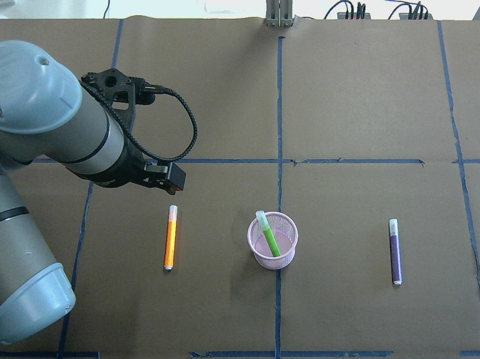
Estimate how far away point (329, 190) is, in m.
0.873
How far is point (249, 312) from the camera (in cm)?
78.4
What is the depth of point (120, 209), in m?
0.853
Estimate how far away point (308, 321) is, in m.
0.780
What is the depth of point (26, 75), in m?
0.324
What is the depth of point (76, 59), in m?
0.988
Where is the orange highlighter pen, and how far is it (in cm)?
(169, 260), 80.9 cm
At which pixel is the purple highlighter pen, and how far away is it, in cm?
(393, 226), 84.0 cm
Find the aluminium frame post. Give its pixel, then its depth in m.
(279, 13), 0.992 m
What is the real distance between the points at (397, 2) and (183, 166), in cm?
79.5
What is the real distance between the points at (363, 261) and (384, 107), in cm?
37.2
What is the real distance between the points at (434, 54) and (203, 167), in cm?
62.5
